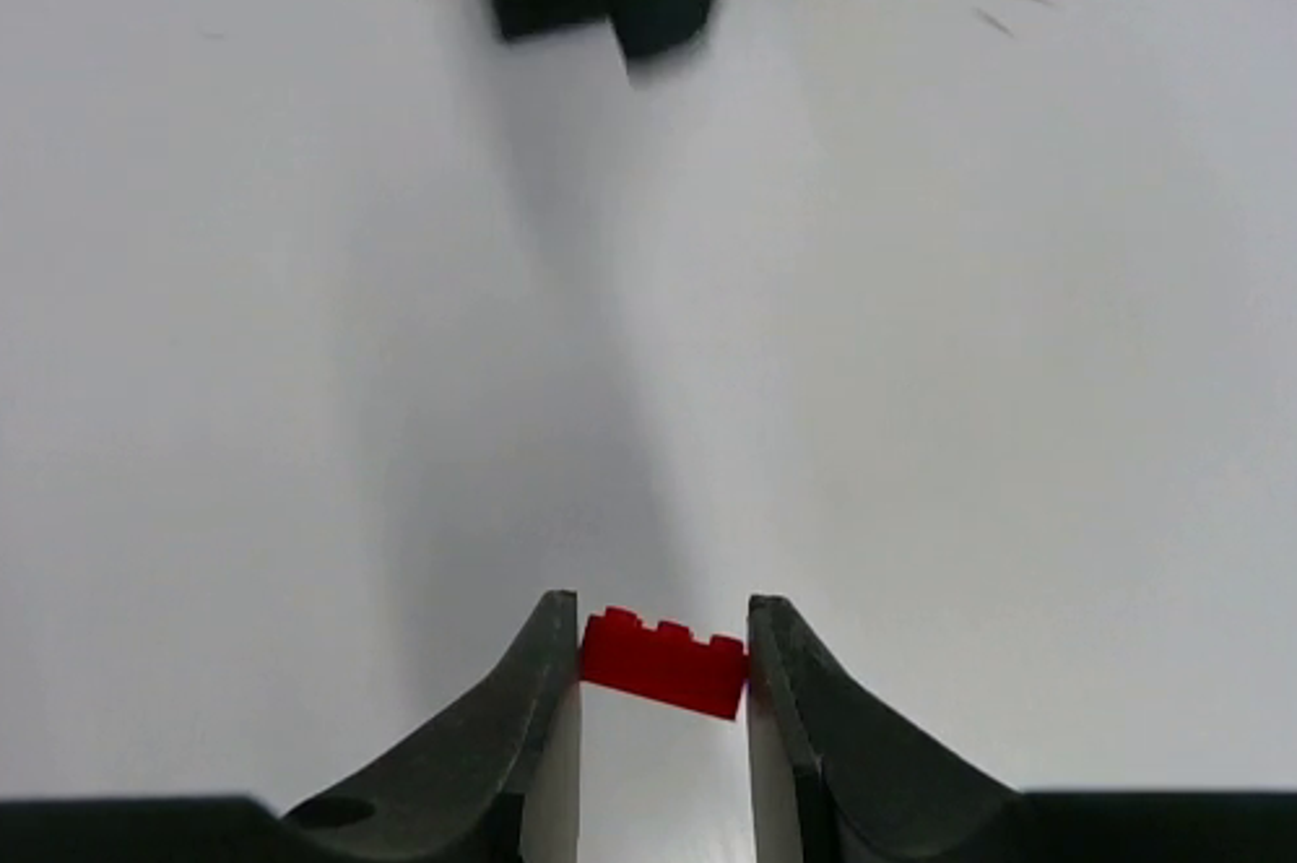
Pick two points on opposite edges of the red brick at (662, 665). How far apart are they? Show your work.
True size ≈ 1.1 cm
Opposite edges: (654, 699), (674, 622)
Apparent size = √((674 - 654)² + (699 - 622)²) = 80 px
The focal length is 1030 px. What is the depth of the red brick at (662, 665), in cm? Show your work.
Depth = focal length × true size / apparent size = 1030 × 1.1 / 80 = 14.2 cm
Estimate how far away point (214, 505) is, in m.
0.303
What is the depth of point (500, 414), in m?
0.313
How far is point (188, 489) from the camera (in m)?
0.303
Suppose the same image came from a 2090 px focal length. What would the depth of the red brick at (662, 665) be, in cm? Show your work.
Depth = focal length × true size / apparent size = 2090 × 1.1 / 80 = 28.7 cm
